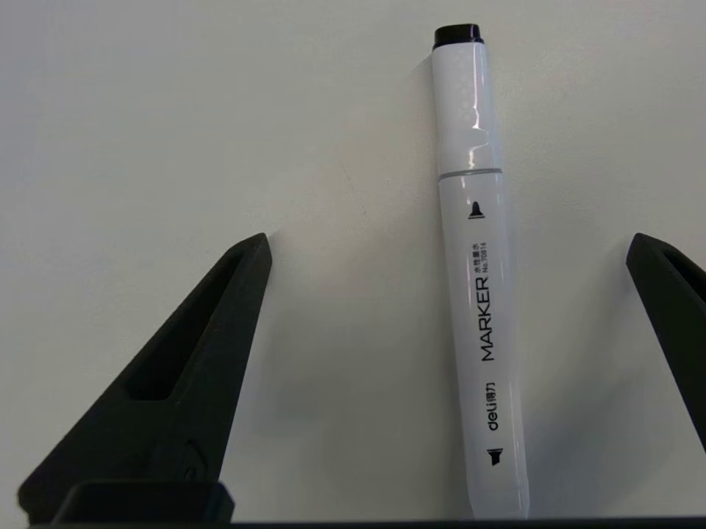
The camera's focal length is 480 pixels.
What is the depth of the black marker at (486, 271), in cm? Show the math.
Physical size ≈ 1.6 cm
Edges: (447, 275), (513, 269)
Size in the image = √((513 − 447)² + (275 − 269)²) = 66 px
Depth = focal length × physical size / size in the image = 480 × 1.6 / 66 = 11.6 cm
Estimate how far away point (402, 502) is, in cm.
13.2
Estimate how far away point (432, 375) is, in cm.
13.1
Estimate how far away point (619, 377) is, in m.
0.130
